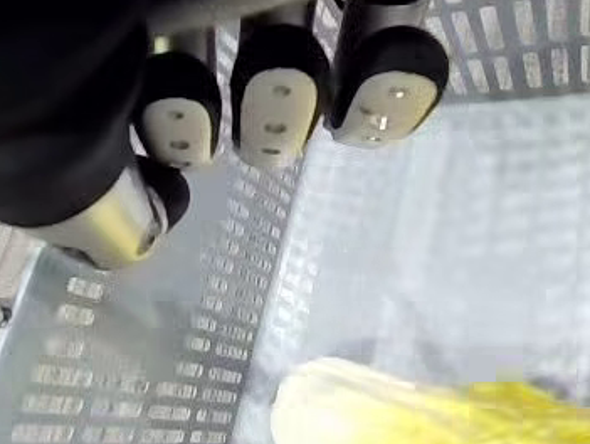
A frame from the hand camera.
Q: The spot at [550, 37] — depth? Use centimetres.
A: 30.3 cm.
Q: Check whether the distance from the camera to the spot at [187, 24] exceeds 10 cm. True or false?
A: False.
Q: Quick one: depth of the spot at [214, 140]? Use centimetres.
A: 10.5 cm.
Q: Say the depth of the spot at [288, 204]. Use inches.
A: 14.8 in.
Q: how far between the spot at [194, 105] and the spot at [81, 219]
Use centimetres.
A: 3.0 cm.
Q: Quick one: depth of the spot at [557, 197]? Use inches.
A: 12.8 in.
